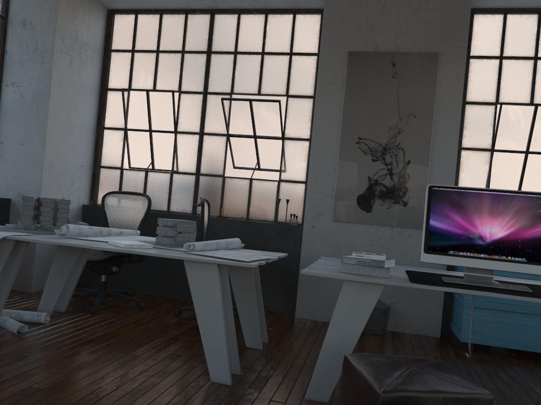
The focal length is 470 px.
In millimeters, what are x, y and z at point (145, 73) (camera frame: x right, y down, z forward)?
(-1419, -1616, 5320)

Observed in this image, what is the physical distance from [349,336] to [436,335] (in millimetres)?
2154

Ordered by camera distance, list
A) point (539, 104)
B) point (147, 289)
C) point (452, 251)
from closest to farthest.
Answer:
point (452, 251) < point (539, 104) < point (147, 289)

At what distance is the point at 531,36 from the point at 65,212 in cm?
448

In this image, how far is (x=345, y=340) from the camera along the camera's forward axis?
251 cm

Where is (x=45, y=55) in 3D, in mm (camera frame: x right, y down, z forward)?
(-2222, -1580, 4618)

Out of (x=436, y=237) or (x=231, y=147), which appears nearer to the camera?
(x=436, y=237)

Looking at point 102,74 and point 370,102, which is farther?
point 102,74

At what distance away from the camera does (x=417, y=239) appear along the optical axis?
4.36 meters

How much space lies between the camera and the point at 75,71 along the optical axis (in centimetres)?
495

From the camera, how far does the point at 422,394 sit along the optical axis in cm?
167

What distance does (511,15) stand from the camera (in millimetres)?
4519

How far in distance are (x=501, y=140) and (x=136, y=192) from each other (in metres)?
3.56

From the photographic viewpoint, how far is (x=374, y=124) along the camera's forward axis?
4439 mm

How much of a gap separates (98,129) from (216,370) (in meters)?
3.71

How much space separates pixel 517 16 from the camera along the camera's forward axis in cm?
450

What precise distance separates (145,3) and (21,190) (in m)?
2.40

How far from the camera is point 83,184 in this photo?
207 inches

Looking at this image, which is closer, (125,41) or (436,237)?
(436,237)

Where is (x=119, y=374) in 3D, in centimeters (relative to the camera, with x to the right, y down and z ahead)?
(-86, 90, 266)

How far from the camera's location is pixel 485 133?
4.55 meters

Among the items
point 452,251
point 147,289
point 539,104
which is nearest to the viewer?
point 452,251

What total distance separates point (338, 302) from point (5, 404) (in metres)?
1.67
